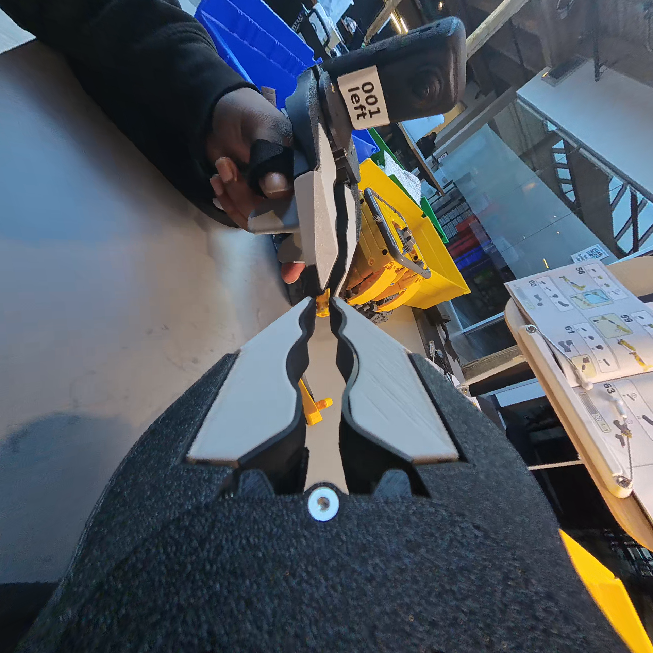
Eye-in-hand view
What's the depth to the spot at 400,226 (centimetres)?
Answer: 30.5 centimetres
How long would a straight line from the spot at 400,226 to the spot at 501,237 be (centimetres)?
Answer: 493.9 centimetres
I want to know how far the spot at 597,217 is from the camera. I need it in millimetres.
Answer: 3544 millimetres
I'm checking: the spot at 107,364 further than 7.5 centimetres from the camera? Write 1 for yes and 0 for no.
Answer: 1
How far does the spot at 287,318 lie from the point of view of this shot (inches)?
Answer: 4.5 inches
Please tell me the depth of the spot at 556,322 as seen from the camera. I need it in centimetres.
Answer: 38.5 centimetres
